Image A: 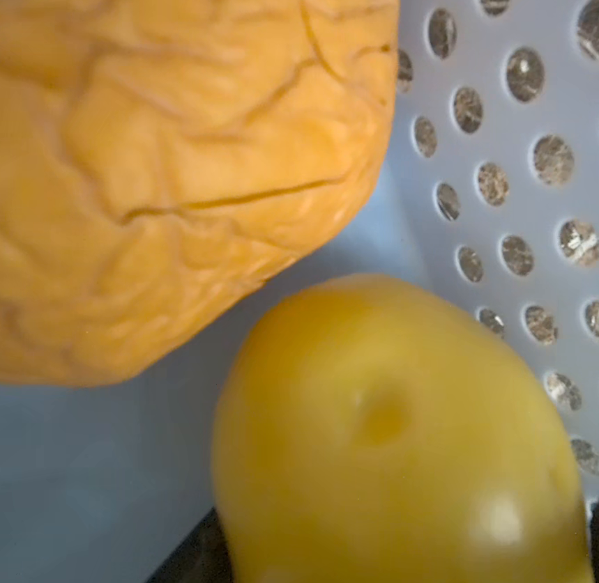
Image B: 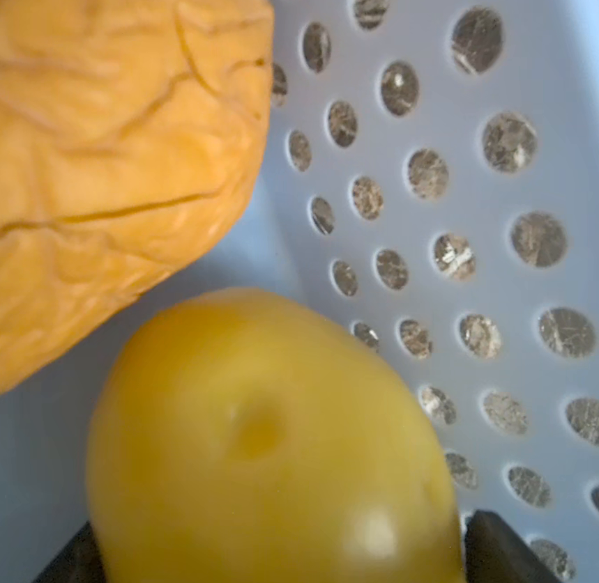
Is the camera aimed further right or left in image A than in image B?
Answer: left
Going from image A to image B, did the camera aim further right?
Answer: yes
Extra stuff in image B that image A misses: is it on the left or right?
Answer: right
